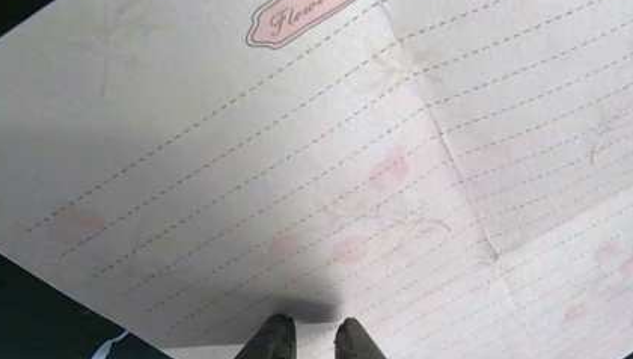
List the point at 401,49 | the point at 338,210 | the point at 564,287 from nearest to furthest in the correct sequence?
1. the point at 401,49
2. the point at 338,210
3. the point at 564,287

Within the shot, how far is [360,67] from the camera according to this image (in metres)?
0.105

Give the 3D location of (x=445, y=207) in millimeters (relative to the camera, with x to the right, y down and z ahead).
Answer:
(27, 6, 137)

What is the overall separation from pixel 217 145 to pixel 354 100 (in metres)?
0.024

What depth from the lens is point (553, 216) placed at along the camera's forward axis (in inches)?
6.01

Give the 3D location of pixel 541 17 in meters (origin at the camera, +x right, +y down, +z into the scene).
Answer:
(0.038, -0.027, 0.112)

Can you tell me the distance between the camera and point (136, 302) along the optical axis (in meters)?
0.125

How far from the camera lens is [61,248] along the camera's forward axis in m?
0.110

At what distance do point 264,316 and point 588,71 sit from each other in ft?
0.268

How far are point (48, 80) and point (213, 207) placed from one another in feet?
0.118

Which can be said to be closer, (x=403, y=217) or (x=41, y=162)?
(x=41, y=162)

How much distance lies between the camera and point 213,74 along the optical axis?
3.85 inches

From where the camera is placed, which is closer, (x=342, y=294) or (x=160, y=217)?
(x=160, y=217)

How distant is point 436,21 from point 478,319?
0.097 meters

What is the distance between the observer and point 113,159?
102 mm

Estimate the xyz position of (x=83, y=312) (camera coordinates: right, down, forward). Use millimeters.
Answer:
(-44, 25, 122)

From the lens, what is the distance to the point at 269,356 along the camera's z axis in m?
0.110

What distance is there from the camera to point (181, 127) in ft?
0.334

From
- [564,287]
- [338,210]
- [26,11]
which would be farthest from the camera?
[564,287]

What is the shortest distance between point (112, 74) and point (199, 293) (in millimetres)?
53

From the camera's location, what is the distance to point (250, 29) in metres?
0.095

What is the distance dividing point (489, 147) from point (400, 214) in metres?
0.022
